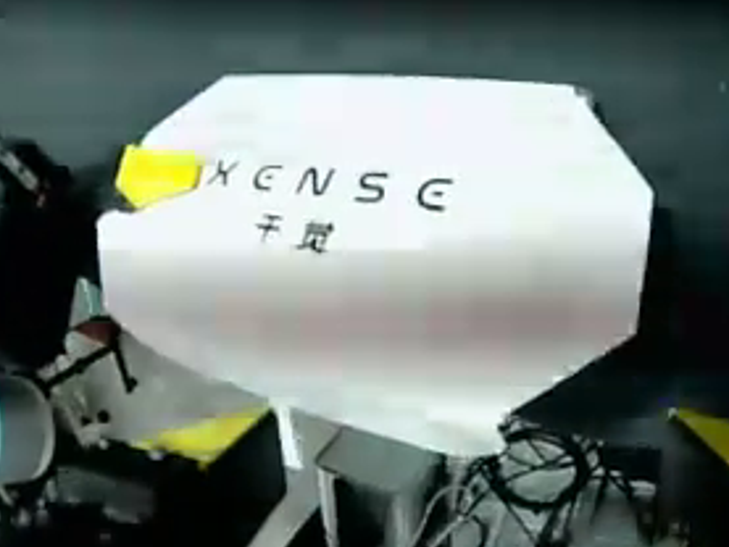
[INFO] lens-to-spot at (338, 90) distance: 0.281 m.
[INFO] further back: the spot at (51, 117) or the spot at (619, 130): The spot at (51, 117).
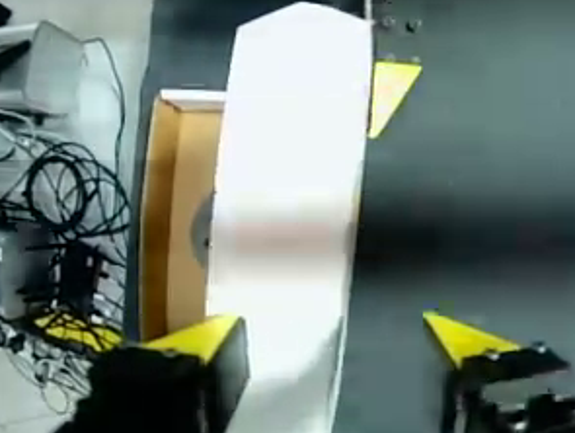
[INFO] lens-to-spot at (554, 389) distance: 0.060 m.
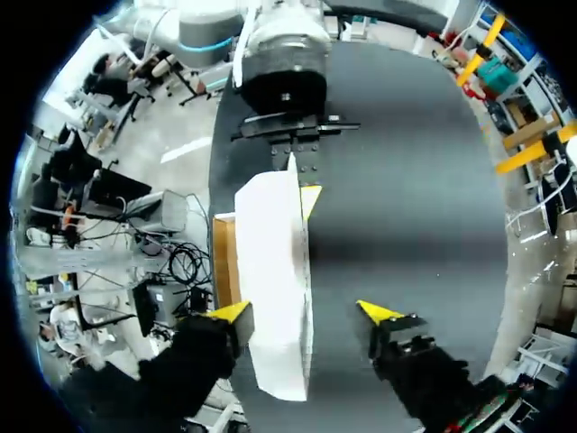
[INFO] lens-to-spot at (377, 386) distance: 0.268 m.
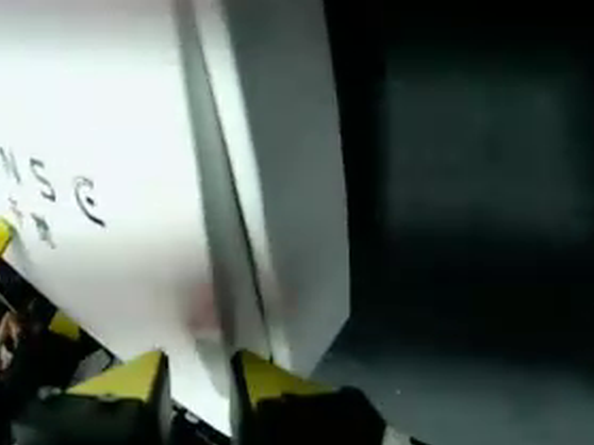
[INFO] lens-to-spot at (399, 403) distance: 0.207 m.
